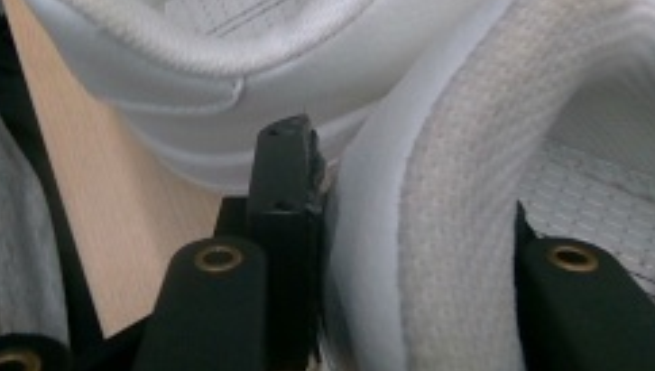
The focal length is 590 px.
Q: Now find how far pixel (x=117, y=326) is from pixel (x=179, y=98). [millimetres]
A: ~95 mm
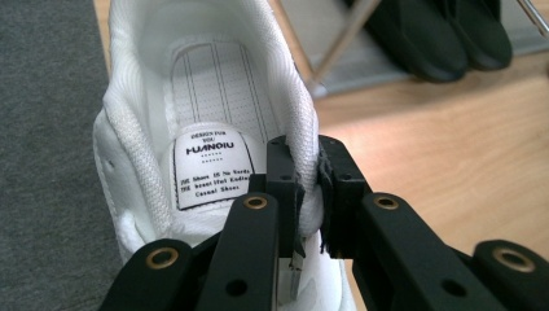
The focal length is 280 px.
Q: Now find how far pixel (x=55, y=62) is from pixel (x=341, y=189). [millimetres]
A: ~1088 mm
